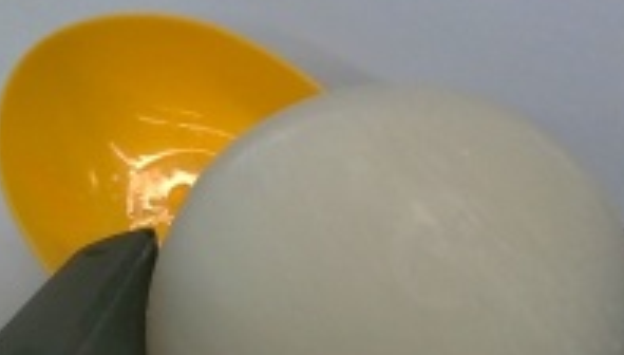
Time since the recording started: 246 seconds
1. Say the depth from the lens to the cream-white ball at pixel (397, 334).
~7.8cm
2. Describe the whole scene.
A large, smooth, rounded off-white object fills the lower right of the view, with a dark gripper finger beside it at the lower left. Behind them is a shiny yellow-orange bowl-like object, on a plain pale grey-blue surface.
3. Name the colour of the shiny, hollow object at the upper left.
It is yellow-orange.
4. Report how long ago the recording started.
246 seconds
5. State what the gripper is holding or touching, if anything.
The dark gripper finger appears to be touching a smooth, rounded, cream-white object.
